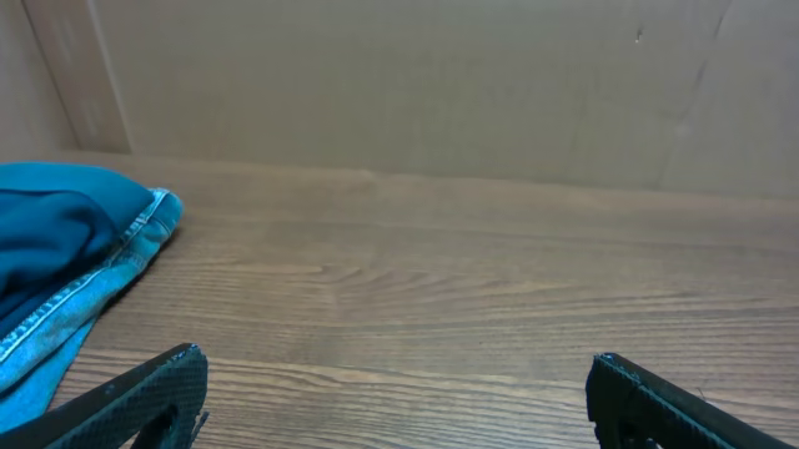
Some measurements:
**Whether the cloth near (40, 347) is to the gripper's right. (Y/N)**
N

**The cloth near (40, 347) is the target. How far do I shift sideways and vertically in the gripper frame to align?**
left by 24.3 centimeters, down by 12.1 centimeters

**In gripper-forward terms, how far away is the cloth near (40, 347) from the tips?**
13.6 centimeters

